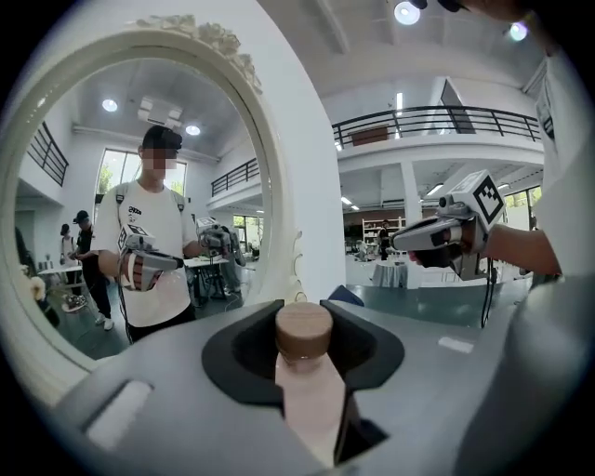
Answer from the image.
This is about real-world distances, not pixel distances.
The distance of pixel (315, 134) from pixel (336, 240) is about 56.8 cm.
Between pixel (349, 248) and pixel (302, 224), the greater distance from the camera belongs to pixel (349, 248).
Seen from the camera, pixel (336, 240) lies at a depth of 80.1 cm.
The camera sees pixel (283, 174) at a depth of 30.5 cm.
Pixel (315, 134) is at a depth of 56.6 cm.
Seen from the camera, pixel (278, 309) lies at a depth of 8.5 cm.
